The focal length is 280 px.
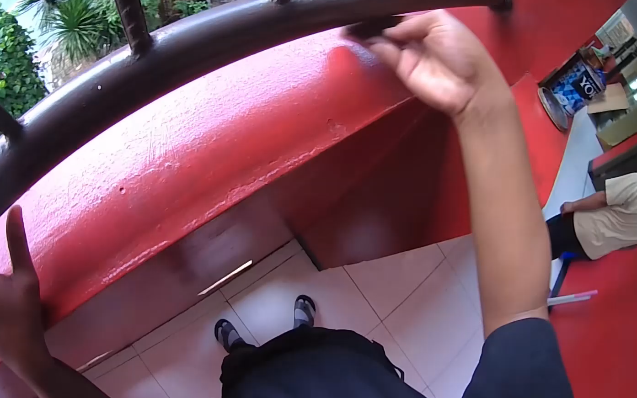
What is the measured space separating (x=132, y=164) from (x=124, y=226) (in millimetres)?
53

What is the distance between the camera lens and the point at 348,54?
29.1 cm

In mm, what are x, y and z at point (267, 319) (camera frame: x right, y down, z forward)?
(-246, 601, 1296)

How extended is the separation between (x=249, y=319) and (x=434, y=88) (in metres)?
1.345

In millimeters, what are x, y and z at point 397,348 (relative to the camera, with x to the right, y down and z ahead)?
(484, 874, 1449)

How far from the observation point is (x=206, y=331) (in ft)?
3.948

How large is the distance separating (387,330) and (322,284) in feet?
1.561

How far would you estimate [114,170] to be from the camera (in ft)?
0.623

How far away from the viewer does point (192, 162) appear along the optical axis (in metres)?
0.211

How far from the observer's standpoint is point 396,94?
0.286 meters

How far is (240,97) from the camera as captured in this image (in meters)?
0.238

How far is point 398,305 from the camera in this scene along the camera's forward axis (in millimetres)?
1436

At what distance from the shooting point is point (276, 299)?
4.467ft

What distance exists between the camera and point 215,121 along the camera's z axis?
0.226m

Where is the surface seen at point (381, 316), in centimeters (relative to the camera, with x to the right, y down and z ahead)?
(36.9, 66.2, 146.9)

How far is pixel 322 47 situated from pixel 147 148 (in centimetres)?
21.2
